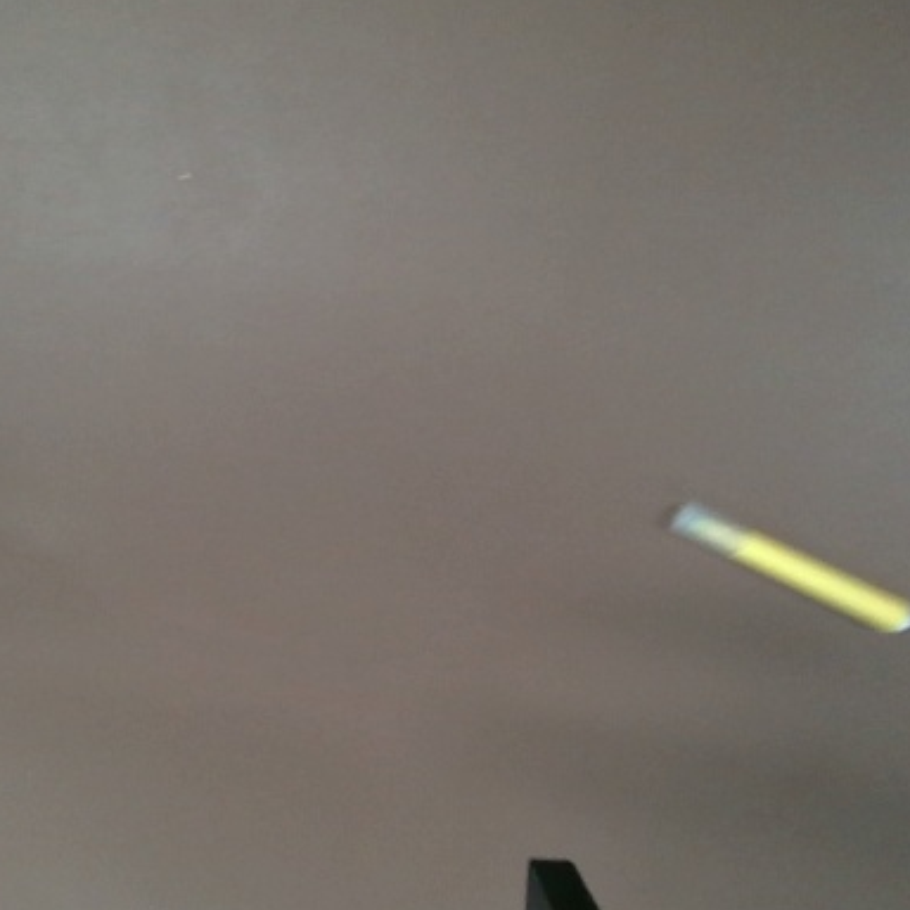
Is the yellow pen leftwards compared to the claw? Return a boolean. false
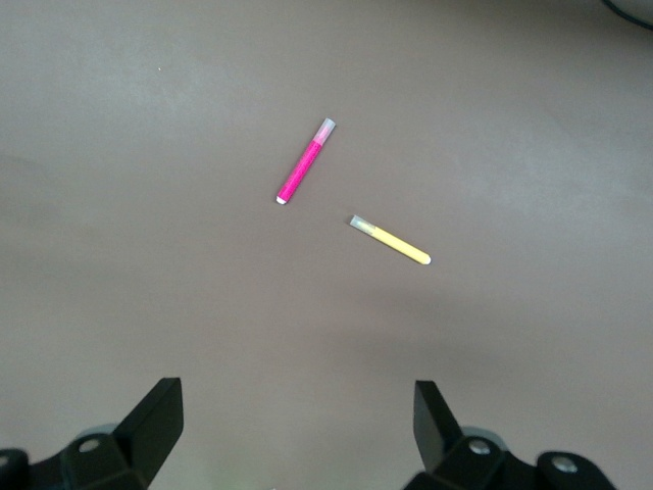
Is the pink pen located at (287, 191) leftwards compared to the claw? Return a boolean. true
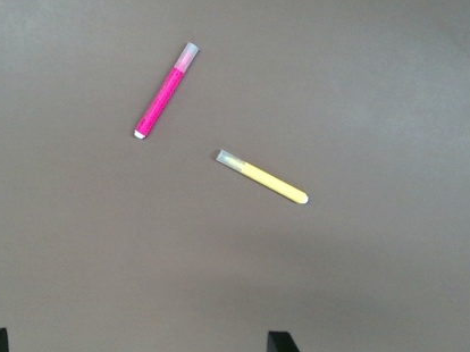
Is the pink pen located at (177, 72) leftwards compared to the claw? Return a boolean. false
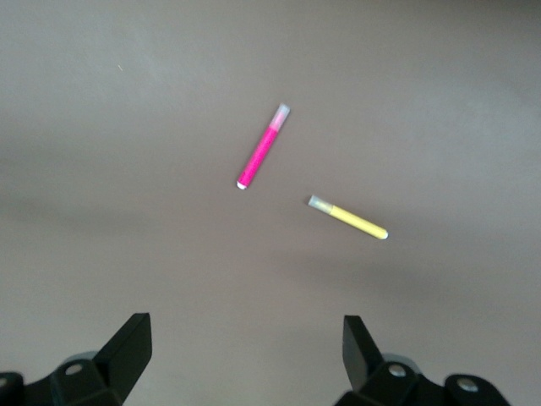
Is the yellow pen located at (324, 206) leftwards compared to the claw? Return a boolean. false
